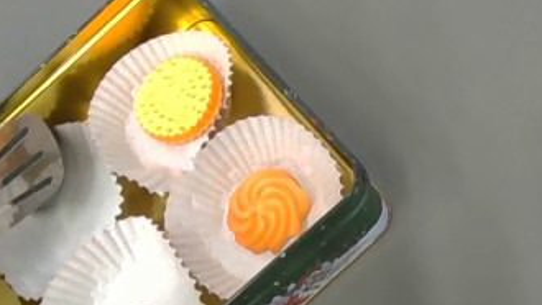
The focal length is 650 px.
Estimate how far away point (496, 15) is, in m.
0.320
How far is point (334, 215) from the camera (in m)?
0.259
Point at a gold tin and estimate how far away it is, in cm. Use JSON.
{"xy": [160, 2], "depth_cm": 33.2}
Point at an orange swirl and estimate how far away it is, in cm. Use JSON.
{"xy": [270, 205], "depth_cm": 30.8}
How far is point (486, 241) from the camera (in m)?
0.292
